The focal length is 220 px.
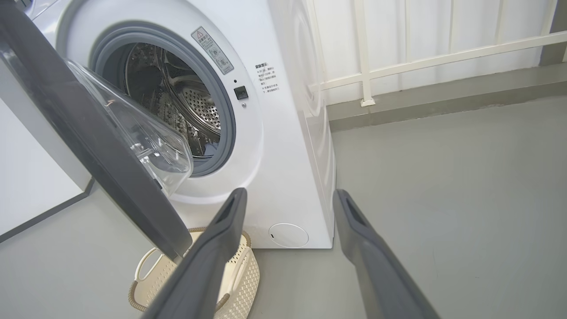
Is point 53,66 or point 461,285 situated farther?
point 461,285

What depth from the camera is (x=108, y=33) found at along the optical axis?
0.366 m

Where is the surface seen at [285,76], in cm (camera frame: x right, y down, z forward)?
(0.3, -12.8, 33.8)

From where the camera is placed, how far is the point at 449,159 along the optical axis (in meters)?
0.725

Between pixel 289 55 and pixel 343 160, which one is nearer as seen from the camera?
pixel 289 55

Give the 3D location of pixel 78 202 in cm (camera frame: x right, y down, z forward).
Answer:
(-140.6, 30.4, 142.4)

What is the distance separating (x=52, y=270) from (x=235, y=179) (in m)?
1.001

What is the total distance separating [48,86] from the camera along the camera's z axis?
0.166m

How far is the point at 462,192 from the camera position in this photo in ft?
1.948

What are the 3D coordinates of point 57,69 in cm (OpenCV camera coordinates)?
(-19.8, -7.8, 17.9)

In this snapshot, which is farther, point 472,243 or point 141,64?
point 141,64

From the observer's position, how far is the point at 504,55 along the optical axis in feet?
3.091

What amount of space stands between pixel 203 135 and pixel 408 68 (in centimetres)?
95.4

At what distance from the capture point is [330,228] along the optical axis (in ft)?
1.725

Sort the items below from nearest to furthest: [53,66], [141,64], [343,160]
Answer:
[53,66] < [141,64] < [343,160]

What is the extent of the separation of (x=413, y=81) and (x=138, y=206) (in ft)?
4.132

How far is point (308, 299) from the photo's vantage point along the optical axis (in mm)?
470

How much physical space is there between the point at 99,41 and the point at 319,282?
0.665 m

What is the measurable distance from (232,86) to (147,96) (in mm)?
386

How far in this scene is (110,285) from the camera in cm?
68.0

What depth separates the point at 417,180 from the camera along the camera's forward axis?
0.689m

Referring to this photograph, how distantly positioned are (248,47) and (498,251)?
63.1 centimetres

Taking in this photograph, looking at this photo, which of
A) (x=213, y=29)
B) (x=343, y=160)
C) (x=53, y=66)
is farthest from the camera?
(x=343, y=160)
